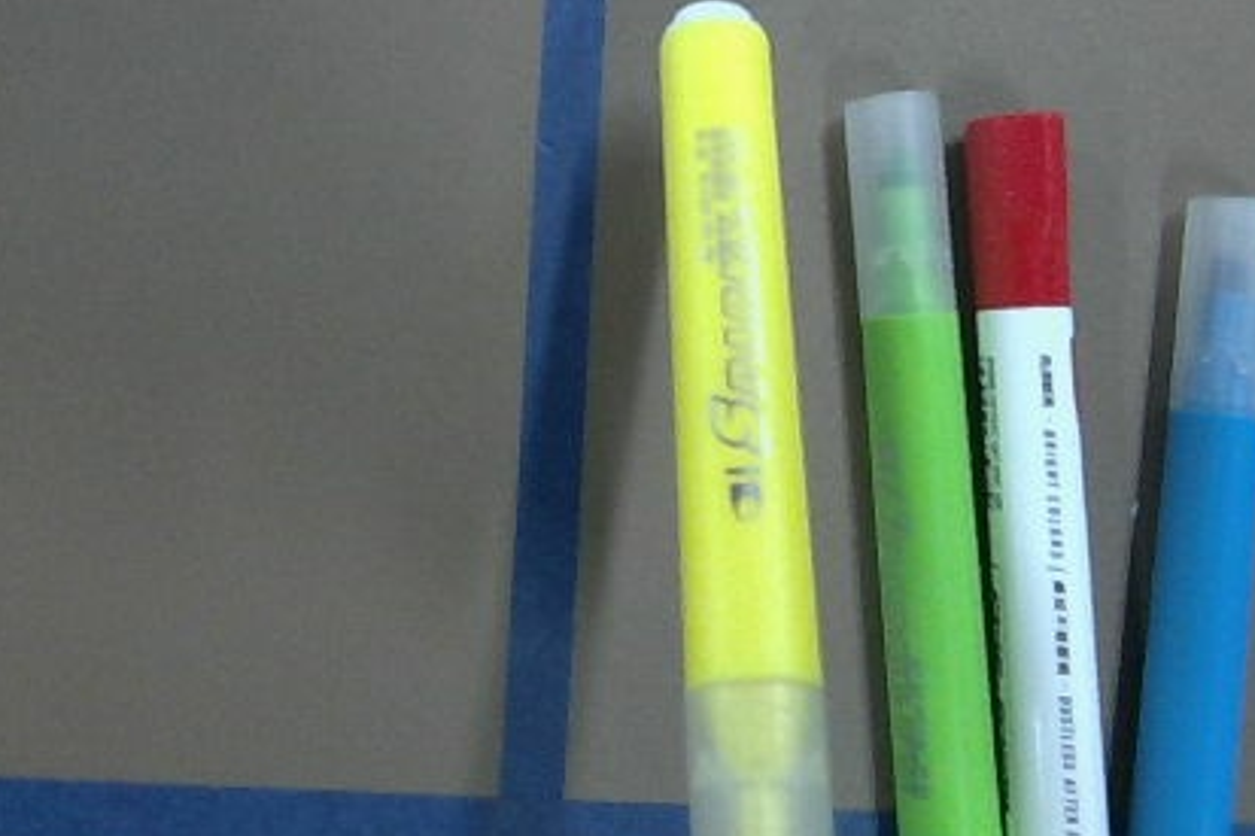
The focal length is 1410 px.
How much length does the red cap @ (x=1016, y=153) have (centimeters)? around 3.1 centimeters
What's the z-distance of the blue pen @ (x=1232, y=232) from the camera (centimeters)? around 22.9 centimeters
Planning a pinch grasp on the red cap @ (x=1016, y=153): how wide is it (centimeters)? around 1.5 centimeters
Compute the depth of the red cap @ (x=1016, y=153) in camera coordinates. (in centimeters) around 22.5 centimeters
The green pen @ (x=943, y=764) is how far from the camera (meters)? around 0.215 meters
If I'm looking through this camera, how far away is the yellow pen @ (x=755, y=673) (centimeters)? around 15.0 centimeters
